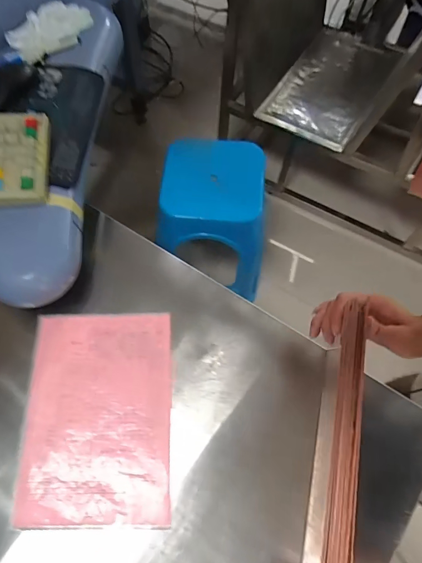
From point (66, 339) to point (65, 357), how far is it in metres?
0.029

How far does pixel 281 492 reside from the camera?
47.0 centimetres

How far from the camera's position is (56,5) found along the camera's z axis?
2.303 ft

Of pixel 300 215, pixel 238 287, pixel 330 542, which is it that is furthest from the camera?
pixel 300 215

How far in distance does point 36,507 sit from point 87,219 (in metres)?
0.484

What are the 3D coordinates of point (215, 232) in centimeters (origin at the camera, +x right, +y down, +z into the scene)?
(0.7, -12.5, 96.0)

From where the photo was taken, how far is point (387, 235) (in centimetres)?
137.0

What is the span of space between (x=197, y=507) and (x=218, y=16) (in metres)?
1.895

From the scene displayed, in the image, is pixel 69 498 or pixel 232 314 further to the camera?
pixel 232 314

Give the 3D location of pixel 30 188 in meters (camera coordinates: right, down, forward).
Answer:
(-0.263, -0.132, 0.509)

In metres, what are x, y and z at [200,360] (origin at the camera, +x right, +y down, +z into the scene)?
(-0.017, 0.125, 0.541)

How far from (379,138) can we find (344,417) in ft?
4.428

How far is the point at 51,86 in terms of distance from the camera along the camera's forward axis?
623 millimetres

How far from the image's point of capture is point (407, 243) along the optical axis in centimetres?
134.7

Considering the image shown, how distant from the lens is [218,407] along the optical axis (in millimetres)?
514

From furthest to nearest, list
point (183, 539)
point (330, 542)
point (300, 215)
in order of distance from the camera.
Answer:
1. point (300, 215)
2. point (183, 539)
3. point (330, 542)

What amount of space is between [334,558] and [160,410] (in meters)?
0.277

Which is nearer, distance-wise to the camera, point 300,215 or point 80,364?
point 80,364

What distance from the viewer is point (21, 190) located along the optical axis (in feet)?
1.653

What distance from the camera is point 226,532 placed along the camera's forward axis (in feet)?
1.465

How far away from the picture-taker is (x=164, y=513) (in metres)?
0.447

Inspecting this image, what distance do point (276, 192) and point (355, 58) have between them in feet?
1.639

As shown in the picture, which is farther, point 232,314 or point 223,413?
point 232,314
